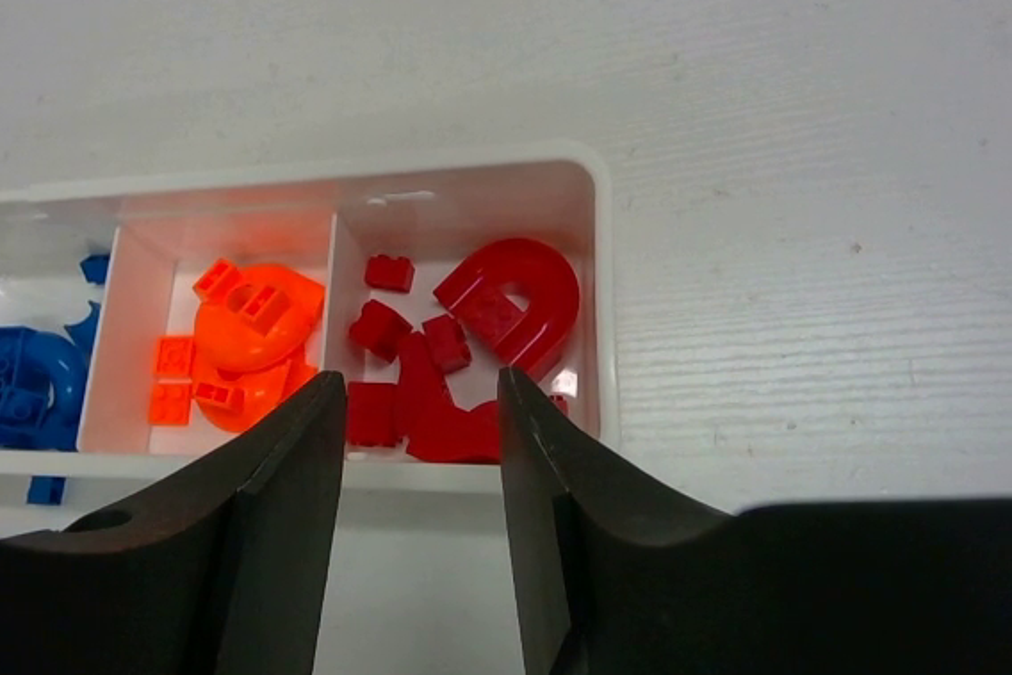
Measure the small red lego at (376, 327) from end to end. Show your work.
Physical size ≈ 1.7 cm
Opposite edges: (359, 317), (399, 341)
Size in the image = √((399 - 359)² + (341 - 317)²) = 47 px
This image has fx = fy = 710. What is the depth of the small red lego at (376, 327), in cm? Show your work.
Distance = focal length × physical size / size in the image = 710 × 1.7 / 47 = 25.7 cm
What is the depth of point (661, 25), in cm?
27.5
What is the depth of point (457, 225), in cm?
23.7
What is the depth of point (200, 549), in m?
0.063
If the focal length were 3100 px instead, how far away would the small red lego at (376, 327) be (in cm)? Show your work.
Distance = focal length × physical size / size in the image = 3100 × 1.7 / 47 = 112.1 cm
